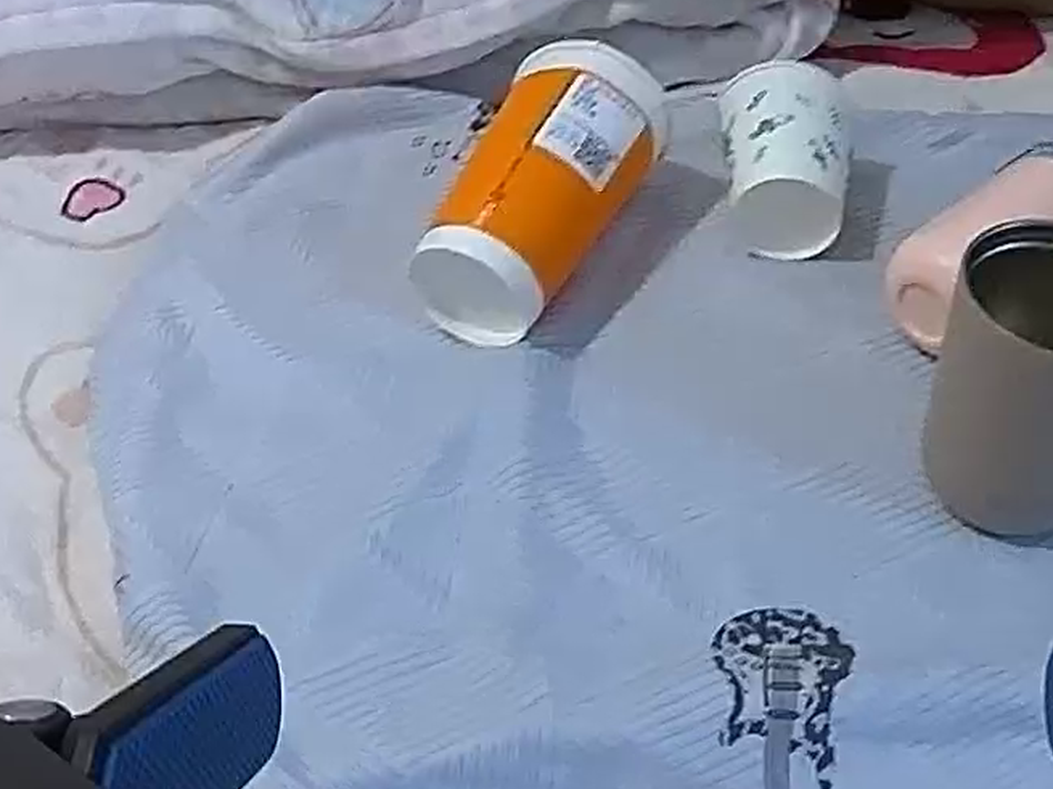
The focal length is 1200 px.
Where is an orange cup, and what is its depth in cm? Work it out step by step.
Pixel: (576, 130)
Edges: (456, 337), (623, 53)
Size in the image = sqrt((623 - 456)**2 + (337 - 53)**2) = 329 px
Physical size ~ 15.7 cm
Depth = focal length * physical size / size in the image = 1200 * 15.7 / 329 = 57.3 cm
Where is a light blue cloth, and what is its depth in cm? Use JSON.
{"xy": [532, 580], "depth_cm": 44.4}
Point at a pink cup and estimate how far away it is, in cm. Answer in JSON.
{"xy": [1040, 188], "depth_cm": 53.0}
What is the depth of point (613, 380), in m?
0.523
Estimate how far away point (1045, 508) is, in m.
0.445
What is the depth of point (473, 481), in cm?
47.6
